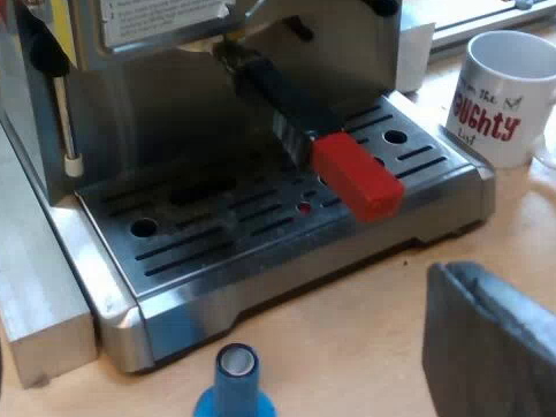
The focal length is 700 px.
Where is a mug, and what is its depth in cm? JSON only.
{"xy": [505, 97], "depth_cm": 56.4}
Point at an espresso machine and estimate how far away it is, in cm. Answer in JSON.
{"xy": [193, 22], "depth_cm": 33.6}
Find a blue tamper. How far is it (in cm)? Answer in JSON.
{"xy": [234, 397], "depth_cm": 38.3}
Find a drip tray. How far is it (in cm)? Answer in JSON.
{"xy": [179, 221], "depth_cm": 48.1}
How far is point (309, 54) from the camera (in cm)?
52.7
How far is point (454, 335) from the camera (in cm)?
10.7
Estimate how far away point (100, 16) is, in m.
0.312
